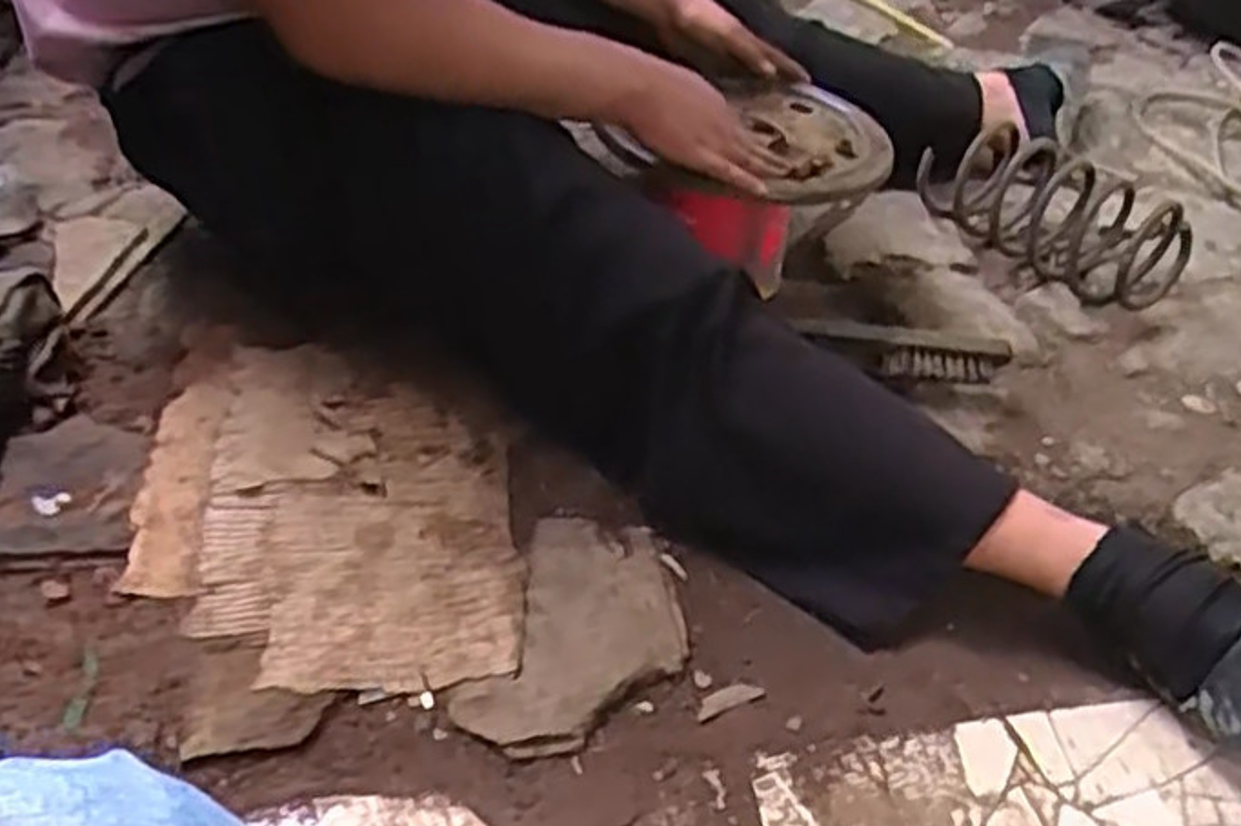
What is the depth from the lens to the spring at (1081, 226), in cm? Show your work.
Edges: (923, 154), (1179, 280)
Physical size across the line of sight ≈ 33.1 cm
Size in the image = √((1179 - 923)² + (280 - 154)²) = 285 px
Focal length ≈ 1160 px
Distance from the camera = focal length × physical size / size in the image = 1160 × 33.1 / 285 = 134.7 cm
